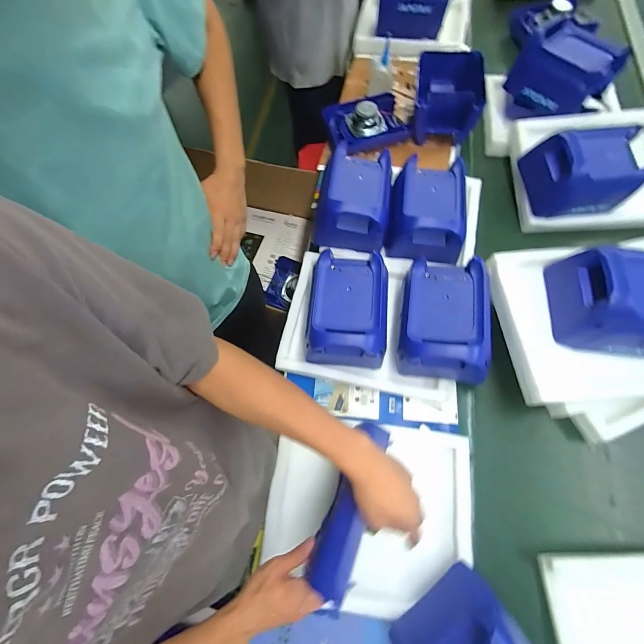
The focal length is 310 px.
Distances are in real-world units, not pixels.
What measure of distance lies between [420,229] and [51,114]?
58.2 centimetres

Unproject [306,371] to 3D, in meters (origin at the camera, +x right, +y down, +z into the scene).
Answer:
(-0.032, 0.103, 0.645)

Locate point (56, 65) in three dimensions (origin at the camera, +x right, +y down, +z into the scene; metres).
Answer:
(-0.249, -0.241, 0.294)

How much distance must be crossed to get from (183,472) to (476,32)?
1.85 m

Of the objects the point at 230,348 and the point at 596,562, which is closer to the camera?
the point at 230,348

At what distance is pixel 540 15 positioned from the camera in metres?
1.09

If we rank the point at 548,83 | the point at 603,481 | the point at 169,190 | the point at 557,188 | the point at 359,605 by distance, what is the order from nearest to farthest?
the point at 169,190 < the point at 359,605 < the point at 603,481 < the point at 557,188 < the point at 548,83

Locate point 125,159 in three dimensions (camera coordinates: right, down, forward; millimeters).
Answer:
(-232, -191, 370)

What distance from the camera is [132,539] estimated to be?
0.892 feet

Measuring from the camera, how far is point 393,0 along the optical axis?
97.6 centimetres

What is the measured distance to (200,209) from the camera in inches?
20.98

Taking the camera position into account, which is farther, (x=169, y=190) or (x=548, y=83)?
(x=548, y=83)

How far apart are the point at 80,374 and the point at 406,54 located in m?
1.32

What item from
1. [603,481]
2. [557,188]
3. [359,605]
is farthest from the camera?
[557,188]

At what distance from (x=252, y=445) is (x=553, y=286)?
61.9 centimetres

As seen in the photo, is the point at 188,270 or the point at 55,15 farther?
the point at 188,270

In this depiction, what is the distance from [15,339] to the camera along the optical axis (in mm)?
181

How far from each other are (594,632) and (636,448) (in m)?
0.32

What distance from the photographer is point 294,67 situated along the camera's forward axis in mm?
1086

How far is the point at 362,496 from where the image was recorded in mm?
362

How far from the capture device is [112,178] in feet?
1.21

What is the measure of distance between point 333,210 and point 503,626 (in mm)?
705

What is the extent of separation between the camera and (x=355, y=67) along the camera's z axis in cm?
105.9
